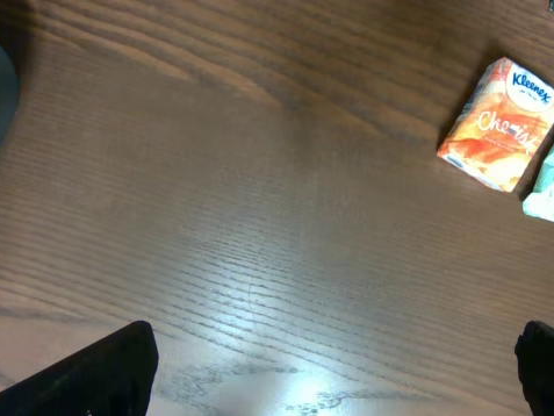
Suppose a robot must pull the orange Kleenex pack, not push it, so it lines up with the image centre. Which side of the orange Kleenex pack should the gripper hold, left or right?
left

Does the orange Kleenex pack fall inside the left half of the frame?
no

